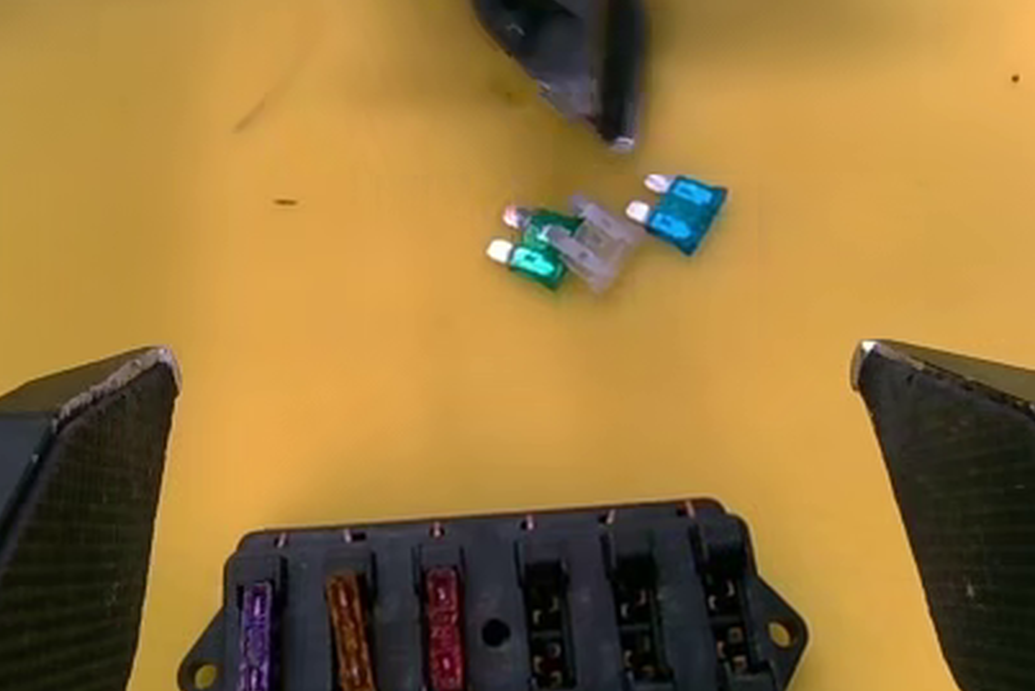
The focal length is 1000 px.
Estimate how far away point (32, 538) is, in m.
0.067
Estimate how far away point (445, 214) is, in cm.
23.1
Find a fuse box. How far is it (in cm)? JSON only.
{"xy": [494, 658], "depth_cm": 16.2}
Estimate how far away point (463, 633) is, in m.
0.164
